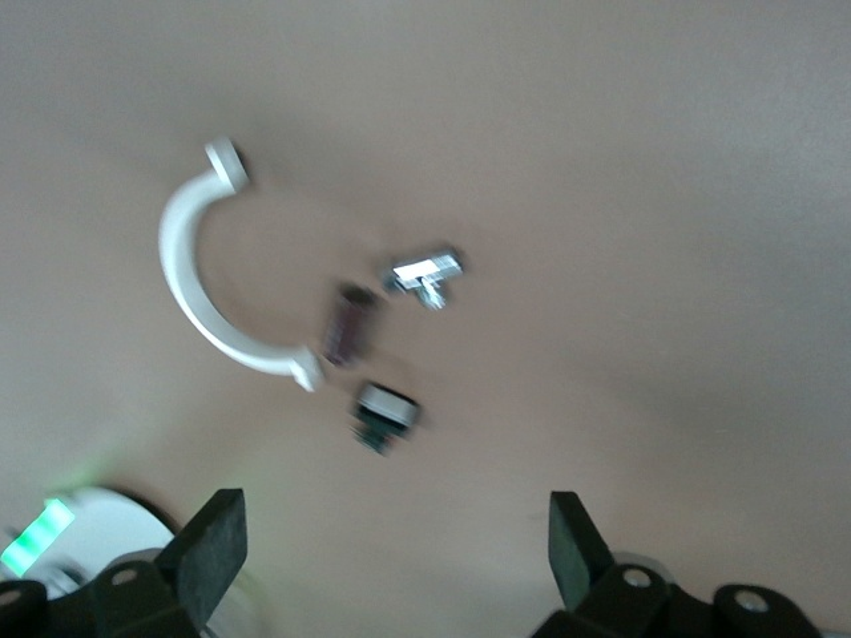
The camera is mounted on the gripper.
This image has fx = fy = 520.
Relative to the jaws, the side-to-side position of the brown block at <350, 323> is 5.0 cm to the left.
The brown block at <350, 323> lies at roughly 39.3 cm from the camera.
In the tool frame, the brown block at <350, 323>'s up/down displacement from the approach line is 4.3 cm up.
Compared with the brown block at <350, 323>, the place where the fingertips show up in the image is lower.
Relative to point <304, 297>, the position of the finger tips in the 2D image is lower.
